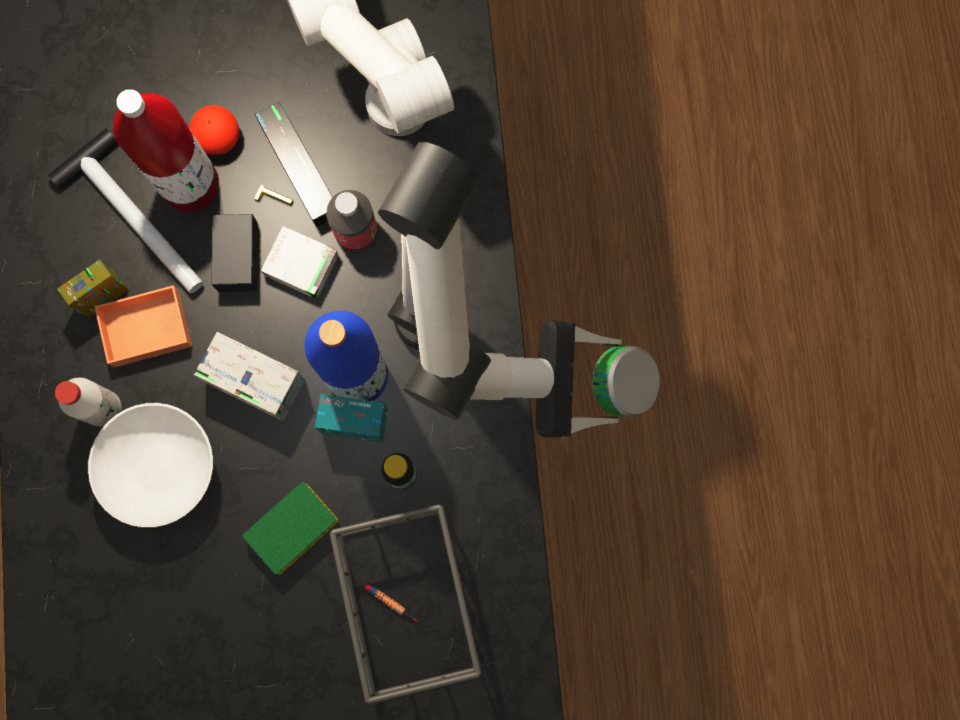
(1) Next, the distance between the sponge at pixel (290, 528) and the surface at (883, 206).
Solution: distance from the sponge at pixel (290, 528) to the surface at (883, 206) is roughly 1.62 m
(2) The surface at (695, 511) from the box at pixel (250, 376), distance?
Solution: A string stretched from the surface at (695, 511) to the box at pixel (250, 376) would measure 1.20 m.
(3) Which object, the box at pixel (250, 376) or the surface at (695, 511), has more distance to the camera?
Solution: In this photo, of the box at pixel (250, 376) and the surface at (695, 511), the more distant one is the surface at (695, 511).
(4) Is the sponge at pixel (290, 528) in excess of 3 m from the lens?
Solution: No.
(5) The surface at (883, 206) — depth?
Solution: Looking through the camera, the surface at (883, 206) is about 2.61 m away.
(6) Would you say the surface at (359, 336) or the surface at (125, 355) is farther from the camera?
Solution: As for the surface at (359, 336) and the surface at (125, 355), the farther away is the surface at (125, 355).
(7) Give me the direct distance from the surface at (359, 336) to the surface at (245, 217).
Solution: The Euclidean distance from the surface at (359, 336) to the surface at (245, 217) measures 0.36 m.
